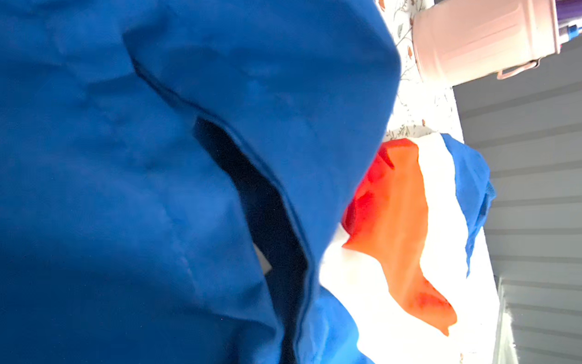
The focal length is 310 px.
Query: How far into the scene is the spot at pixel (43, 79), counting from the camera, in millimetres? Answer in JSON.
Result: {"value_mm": 62}
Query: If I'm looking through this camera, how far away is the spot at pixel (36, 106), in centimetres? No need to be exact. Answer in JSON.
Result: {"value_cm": 6}
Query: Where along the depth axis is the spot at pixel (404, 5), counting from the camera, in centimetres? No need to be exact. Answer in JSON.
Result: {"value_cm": 39}
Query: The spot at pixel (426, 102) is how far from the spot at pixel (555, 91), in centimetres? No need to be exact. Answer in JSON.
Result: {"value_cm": 26}
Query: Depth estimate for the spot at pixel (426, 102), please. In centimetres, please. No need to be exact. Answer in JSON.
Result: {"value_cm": 41}
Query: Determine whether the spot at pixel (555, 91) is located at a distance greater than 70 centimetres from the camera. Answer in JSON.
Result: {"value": false}
